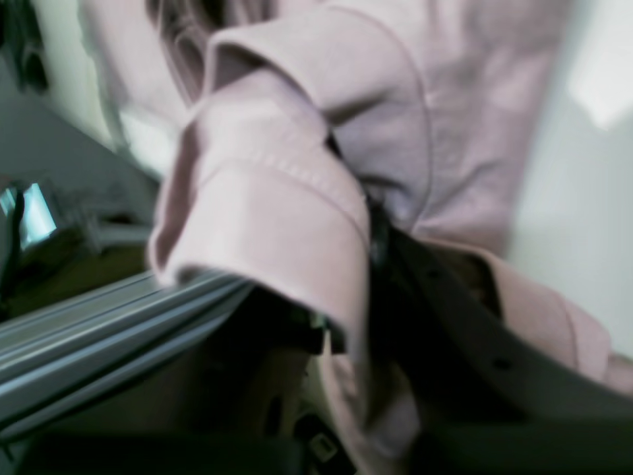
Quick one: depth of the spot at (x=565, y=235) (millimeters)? 112 mm
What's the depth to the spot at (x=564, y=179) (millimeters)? 108 mm
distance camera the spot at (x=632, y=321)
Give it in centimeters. 10.4 cm
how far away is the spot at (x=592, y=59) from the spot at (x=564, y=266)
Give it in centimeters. 6.4 cm
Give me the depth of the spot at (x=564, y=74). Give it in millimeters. 97 mm
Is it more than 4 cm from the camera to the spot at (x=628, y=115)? yes
